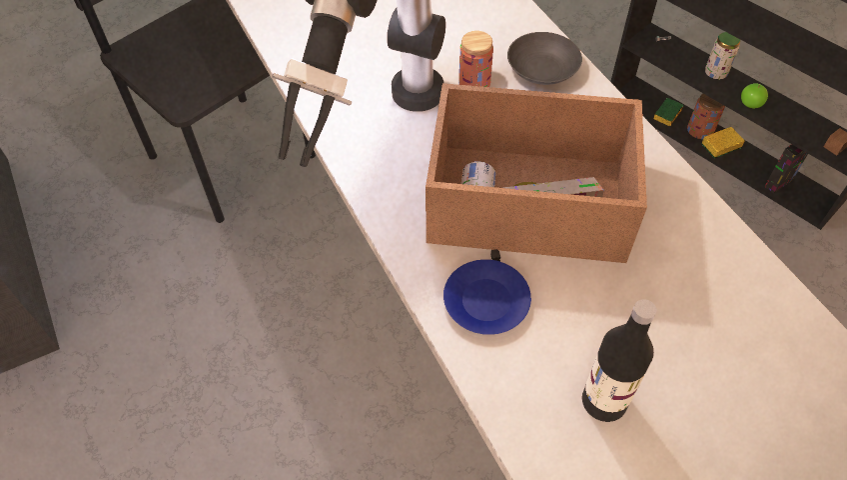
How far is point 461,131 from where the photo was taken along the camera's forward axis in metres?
1.57

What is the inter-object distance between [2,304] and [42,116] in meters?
1.02

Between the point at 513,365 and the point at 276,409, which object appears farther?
the point at 276,409

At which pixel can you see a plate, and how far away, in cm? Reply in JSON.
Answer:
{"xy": [486, 297], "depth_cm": 140.5}

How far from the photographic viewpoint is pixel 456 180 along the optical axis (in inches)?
61.71

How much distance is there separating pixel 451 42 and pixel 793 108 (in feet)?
3.96

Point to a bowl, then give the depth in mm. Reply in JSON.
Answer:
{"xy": [544, 57], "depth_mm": 1777}

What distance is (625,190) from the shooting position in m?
1.46

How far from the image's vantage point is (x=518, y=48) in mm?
1767

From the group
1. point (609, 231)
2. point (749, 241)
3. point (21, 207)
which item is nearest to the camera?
point (609, 231)

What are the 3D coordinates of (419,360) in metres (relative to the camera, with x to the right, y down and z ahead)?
(-0.013, 0.338, 2.163)

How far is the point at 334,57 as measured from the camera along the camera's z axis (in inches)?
46.45

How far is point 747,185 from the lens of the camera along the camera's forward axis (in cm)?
252.0

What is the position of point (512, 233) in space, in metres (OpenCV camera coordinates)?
(0.165, -0.012, 1.420)

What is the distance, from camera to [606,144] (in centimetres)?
155.1

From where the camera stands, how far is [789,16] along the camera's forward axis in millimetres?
3012

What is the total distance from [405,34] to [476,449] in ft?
3.54

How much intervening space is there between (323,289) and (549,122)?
3.367 feet

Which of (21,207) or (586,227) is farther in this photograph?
(21,207)
